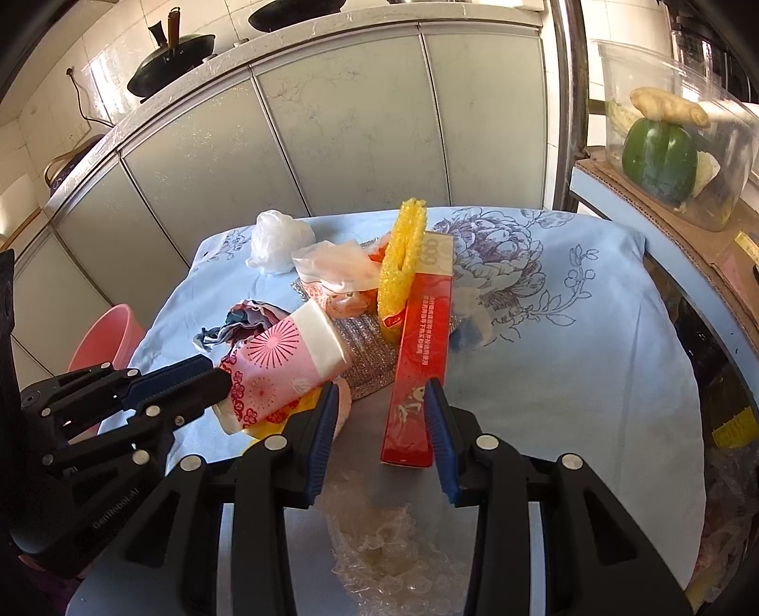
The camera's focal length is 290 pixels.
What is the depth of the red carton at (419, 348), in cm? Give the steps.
Real size ~ 2.4 cm
Endpoints: (400, 346), (447, 353)
Apparent size = sqrt((447 - 400)**2 + (353 - 346)**2) = 48 px
Depth = focal length * real size / apparent size = 290 * 2.4 / 48 = 14.5 cm
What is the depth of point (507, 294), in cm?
20.2
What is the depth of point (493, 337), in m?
0.186
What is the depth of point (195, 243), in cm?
68.2
